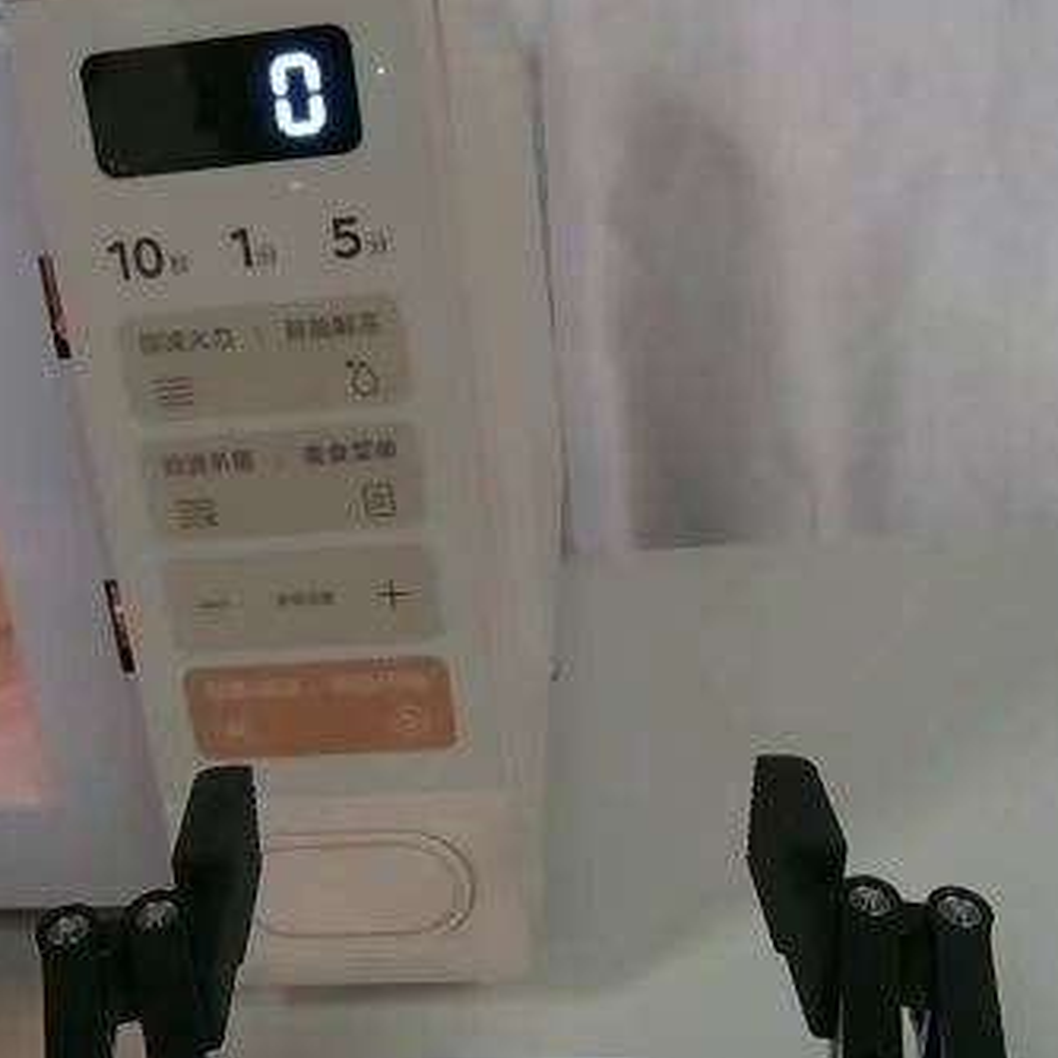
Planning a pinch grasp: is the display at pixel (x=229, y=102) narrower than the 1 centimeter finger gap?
nope

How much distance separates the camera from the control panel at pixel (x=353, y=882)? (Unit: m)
~0.284 meters

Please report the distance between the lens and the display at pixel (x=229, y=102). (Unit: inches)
~9.2 inches

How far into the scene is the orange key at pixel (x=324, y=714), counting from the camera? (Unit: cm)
~27.1 centimeters

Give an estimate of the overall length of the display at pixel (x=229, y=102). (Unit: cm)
~5.2 centimeters

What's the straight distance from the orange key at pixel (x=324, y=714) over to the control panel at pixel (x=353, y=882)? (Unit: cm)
~4.4 centimeters

